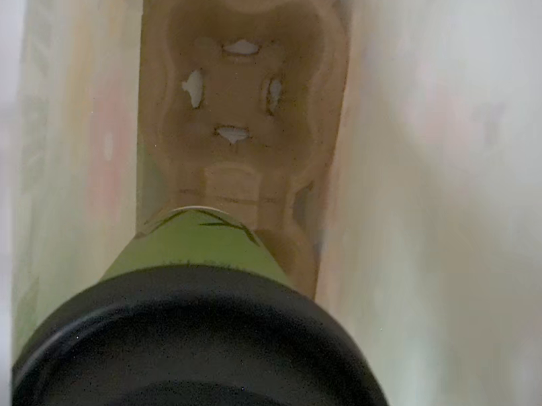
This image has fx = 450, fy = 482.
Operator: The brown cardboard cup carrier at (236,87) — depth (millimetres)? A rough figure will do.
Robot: 253 millimeters
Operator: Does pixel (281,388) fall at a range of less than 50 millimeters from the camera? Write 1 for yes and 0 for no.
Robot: 0
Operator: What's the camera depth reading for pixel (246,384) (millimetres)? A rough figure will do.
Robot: 71 millimeters
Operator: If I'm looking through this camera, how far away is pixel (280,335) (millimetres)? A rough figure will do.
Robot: 84 millimeters
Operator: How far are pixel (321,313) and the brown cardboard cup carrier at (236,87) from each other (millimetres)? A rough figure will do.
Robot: 185 millimeters
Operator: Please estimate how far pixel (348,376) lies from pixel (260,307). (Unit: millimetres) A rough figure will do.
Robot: 21 millimeters
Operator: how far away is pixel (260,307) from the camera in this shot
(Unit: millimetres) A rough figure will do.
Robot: 83 millimeters
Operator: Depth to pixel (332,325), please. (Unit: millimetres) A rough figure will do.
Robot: 88 millimeters
